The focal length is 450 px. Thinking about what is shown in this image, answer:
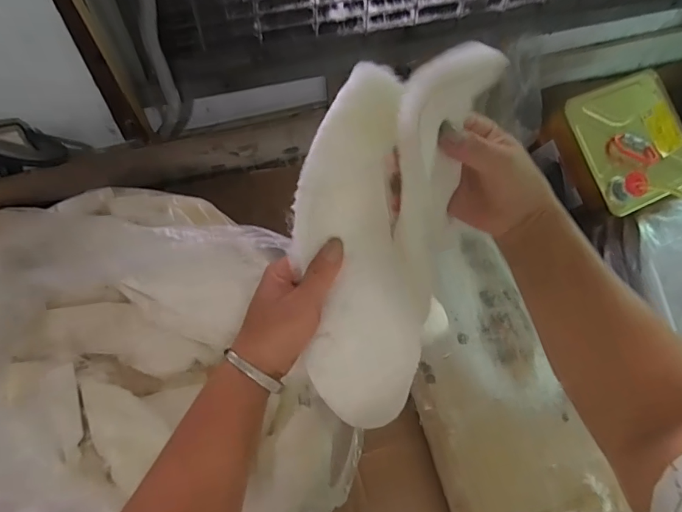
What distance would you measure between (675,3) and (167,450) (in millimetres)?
1190

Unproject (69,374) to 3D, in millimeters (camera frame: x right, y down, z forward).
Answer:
(-298, 131, 503)

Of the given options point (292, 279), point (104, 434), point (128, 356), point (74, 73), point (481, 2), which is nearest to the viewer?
point (292, 279)

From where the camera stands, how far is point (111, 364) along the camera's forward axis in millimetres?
535

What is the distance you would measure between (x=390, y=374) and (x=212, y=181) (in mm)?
620

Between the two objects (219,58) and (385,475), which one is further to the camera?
(219,58)

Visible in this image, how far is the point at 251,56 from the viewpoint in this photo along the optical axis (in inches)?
28.59

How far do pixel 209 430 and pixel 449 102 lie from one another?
0.932ft

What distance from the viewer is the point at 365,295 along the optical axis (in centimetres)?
34.9

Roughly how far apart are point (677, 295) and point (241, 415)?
805 mm

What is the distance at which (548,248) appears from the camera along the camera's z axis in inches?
13.96

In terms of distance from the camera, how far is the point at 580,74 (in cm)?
105.7

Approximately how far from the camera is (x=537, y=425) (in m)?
0.62

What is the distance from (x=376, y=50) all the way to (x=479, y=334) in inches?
19.39

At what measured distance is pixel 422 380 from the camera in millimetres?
650

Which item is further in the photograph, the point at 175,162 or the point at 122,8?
the point at 175,162

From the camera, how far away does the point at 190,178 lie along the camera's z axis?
0.84 m

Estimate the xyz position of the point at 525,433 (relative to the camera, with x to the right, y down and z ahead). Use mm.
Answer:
(262, 251, 620)

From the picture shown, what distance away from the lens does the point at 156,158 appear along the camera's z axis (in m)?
0.80

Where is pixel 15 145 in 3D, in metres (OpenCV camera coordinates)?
(-0.486, -0.163, 0.702)

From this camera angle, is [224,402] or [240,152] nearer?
[224,402]

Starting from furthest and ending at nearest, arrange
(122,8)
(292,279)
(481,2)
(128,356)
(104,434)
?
(481,2) → (122,8) → (128,356) → (104,434) → (292,279)

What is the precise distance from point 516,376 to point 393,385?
1.229 ft
